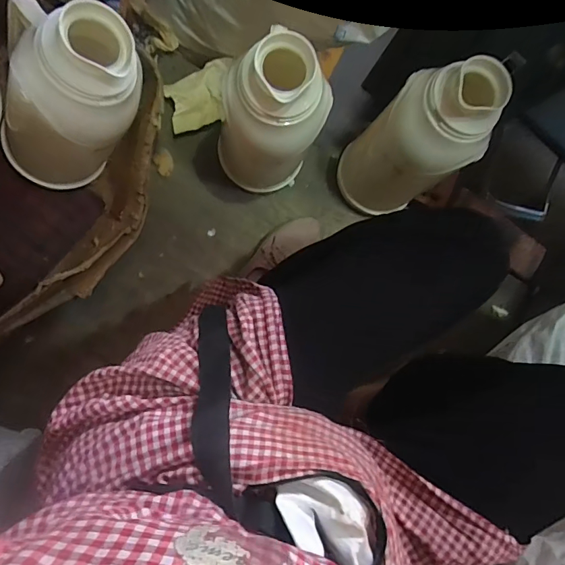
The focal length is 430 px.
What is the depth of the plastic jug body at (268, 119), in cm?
67.4
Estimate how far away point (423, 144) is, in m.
0.639
